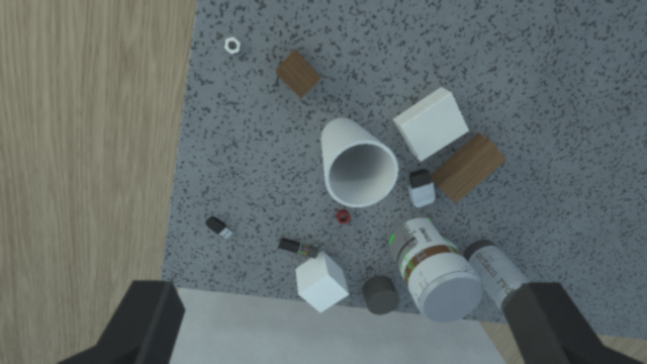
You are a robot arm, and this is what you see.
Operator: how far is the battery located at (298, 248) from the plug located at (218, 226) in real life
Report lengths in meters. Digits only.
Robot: 0.100
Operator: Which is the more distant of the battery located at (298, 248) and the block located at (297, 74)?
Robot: battery
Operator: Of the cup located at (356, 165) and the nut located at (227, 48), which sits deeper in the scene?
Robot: cup
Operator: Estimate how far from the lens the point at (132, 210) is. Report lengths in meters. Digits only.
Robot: 1.391
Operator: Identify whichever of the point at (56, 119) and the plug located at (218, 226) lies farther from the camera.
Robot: point at (56, 119)
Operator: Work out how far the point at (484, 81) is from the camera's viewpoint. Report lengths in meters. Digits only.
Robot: 0.376
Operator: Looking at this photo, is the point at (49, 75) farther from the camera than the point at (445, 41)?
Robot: yep
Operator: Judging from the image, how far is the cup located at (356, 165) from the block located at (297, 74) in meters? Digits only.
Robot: 0.111
